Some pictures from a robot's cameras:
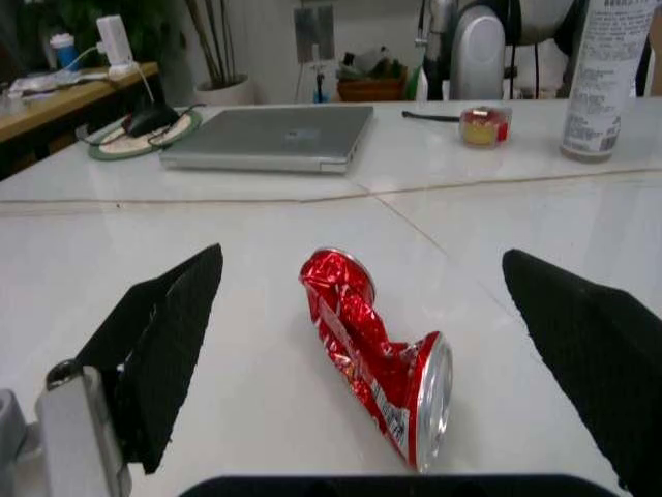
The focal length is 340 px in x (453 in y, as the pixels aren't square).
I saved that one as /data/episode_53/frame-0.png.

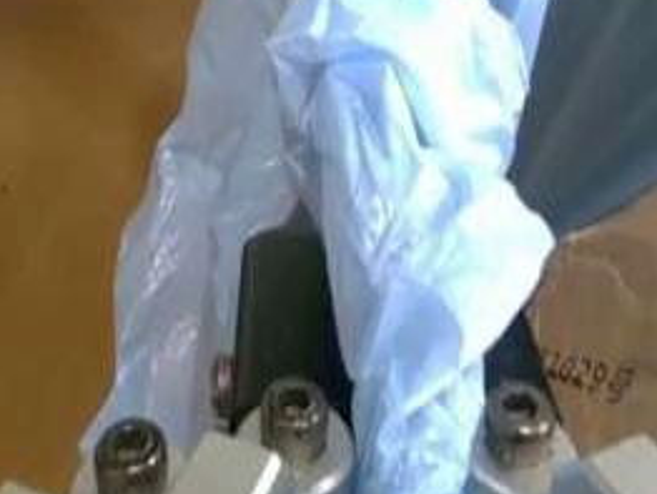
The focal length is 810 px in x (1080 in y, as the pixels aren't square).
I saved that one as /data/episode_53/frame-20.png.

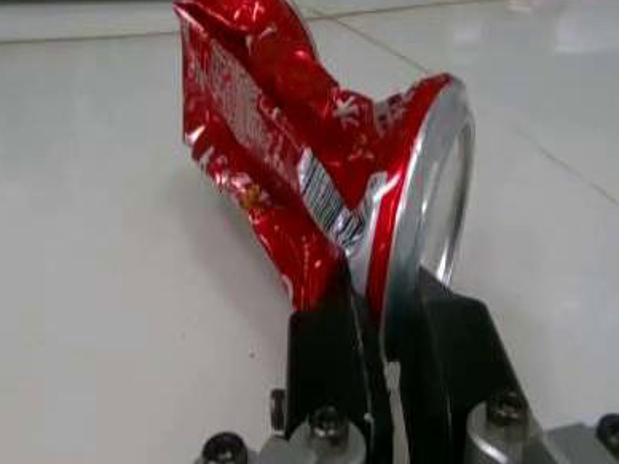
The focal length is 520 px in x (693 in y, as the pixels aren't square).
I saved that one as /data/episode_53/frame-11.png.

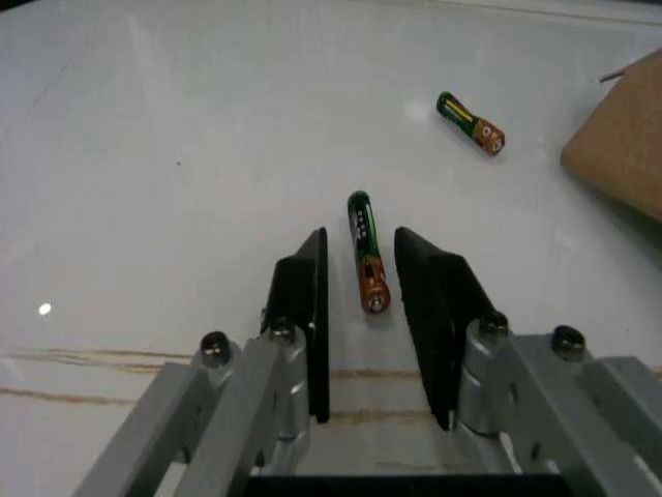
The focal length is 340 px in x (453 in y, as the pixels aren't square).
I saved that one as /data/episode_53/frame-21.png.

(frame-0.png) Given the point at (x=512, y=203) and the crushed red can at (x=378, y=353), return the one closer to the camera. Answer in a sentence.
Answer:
The crushed red can at (x=378, y=353) is closest.
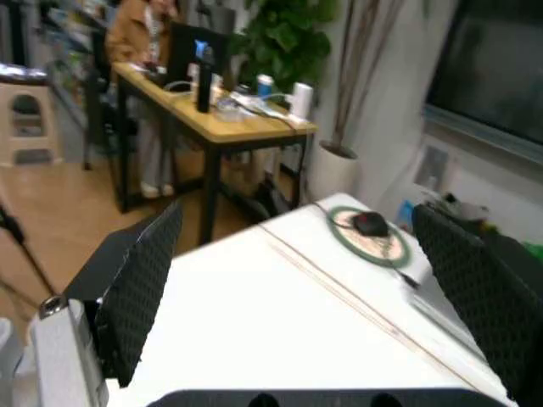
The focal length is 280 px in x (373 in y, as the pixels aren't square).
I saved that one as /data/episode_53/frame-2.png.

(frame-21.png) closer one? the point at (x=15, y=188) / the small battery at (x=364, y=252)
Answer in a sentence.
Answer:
The small battery at (x=364, y=252) is the nearer one.
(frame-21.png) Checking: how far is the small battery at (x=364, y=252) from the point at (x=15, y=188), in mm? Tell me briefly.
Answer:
roughly 168 mm
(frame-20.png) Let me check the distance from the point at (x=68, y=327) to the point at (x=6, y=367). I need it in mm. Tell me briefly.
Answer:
Roughly 81 mm in a straight line.
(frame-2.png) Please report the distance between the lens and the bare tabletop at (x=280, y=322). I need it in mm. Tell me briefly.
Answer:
Estimated at 426 mm.
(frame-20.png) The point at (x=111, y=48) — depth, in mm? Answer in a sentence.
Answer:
I'd estimate 1118 mm.
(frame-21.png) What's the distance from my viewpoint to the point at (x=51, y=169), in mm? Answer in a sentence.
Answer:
I'd estimate 168 mm.
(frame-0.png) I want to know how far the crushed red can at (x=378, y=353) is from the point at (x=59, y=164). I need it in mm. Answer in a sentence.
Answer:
The distance is about 695 mm.
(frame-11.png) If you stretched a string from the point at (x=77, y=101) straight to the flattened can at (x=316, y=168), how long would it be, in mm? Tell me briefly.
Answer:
Approximately 208 mm.
